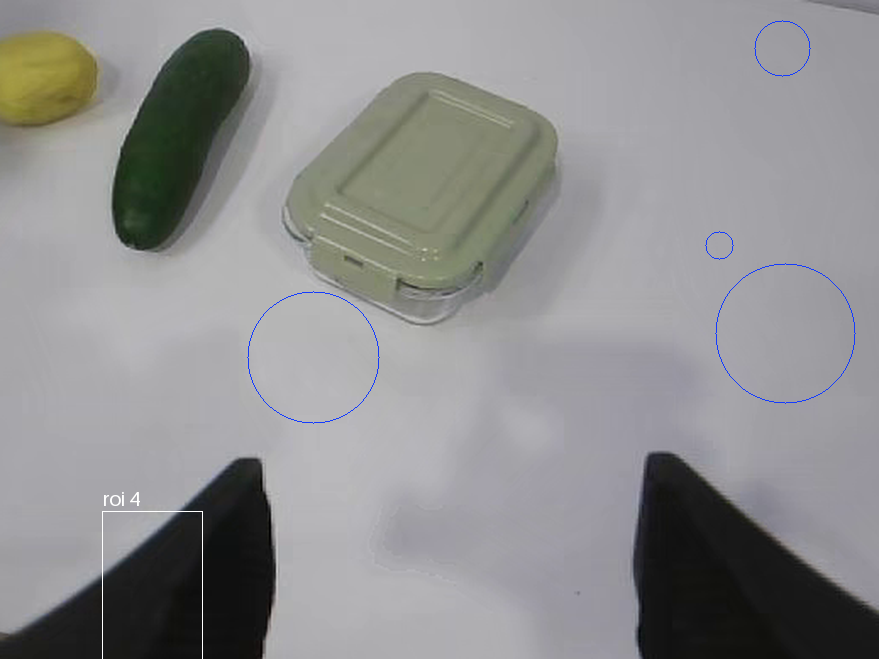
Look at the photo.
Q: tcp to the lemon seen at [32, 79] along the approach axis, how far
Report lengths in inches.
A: 14.7
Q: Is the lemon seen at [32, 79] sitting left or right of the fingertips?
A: left
